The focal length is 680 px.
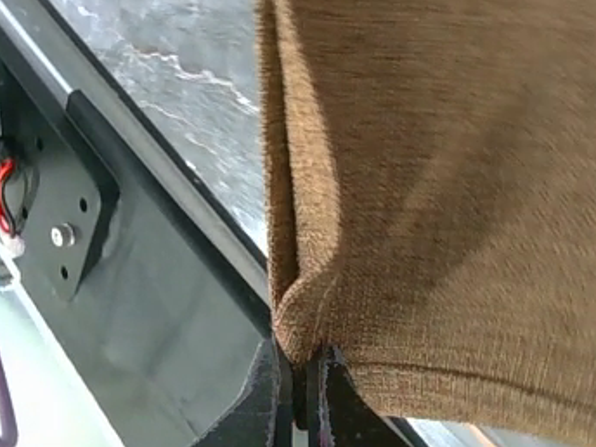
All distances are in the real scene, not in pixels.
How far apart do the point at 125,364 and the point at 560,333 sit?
19.7 centimetres

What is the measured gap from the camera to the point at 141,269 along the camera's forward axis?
0.894 feet

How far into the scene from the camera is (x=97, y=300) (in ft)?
0.979

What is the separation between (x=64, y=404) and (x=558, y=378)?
10.62 inches

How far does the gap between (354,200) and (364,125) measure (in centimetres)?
2.0

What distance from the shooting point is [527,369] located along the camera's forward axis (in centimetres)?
15.7

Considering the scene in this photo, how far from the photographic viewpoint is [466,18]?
16.7cm

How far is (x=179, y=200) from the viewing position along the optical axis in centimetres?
25.4

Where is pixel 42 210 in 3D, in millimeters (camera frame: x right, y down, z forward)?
(-114, -6, 304)

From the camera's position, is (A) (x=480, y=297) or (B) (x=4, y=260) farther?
(B) (x=4, y=260)

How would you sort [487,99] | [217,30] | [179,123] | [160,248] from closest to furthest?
[487,99] → [217,30] → [179,123] → [160,248]

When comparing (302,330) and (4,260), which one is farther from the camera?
(4,260)

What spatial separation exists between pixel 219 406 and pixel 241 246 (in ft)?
0.212

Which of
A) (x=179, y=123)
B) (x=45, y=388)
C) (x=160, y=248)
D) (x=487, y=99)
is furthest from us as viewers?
(x=45, y=388)

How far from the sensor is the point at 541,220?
6.09 inches

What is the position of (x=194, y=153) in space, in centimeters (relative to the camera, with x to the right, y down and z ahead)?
(-3.6, -2.4, 23.9)

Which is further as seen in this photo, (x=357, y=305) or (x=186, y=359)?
(x=186, y=359)

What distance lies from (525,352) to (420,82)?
7.1 cm

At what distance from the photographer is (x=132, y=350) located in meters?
0.286

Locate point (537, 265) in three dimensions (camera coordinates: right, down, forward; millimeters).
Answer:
(56, 10, 155)

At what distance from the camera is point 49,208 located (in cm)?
29.9

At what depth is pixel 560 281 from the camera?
15.2 centimetres

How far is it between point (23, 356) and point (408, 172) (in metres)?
0.283
